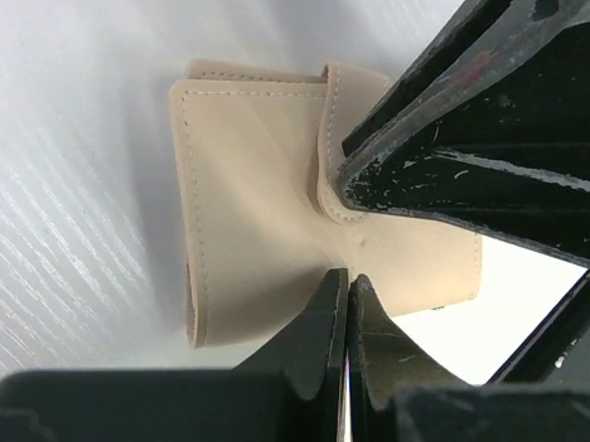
> In terms of depth, which comes first from the camera: the point at <559, 144> or the point at <388, 183>?
point at <559, 144>
> At what distance from the camera does the point at <491, 233> appear? Measure in cm. Number only.
11.8
> What's the camera depth reading for the point at <189, 266>? Measure in cm. Number only.
13.0
> Give me the depth of the point at <188, 312>. Measure in cm. Number only.
13.4
> For this image, determine the depth of the point at <129, 52>. Measure in cm. Number only.
13.6
